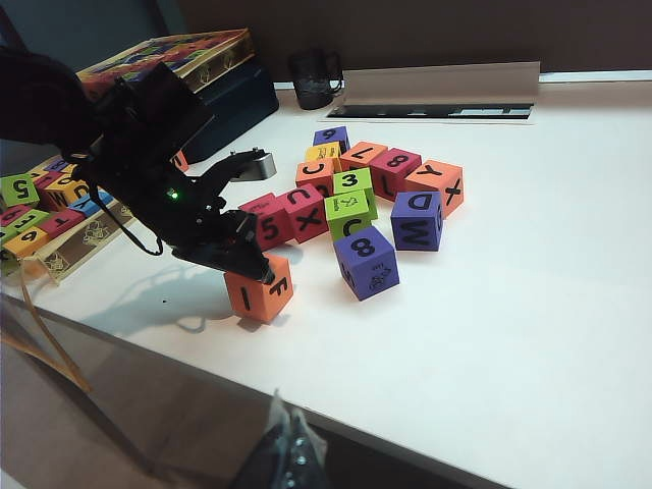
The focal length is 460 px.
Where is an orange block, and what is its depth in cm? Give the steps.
Location: (259, 301)
Edge pixels: (229, 297), (290, 282)
Size in pixels = √((290 − 229)² + (297 − 282)²) = 63 px
True size ≈ 6.8 cm
Depth = focal length × true size / size in pixels = 460 × 6.8 / 63 = 49.7 cm
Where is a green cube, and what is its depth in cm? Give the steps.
Location: (347, 209)
Edge pixels: (327, 220), (368, 208)
Size in pixels = √((368 − 327)² + (220 − 208)²) = 43 px
True size ≈ 5.1 cm
Depth = focal length × true size / size in pixels = 460 × 5.1 / 43 = 54.6 cm
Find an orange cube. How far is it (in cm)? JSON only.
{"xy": [316, 172], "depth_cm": 63.9}
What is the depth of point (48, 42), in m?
2.62
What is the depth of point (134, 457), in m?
1.24
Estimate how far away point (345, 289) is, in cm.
51.8
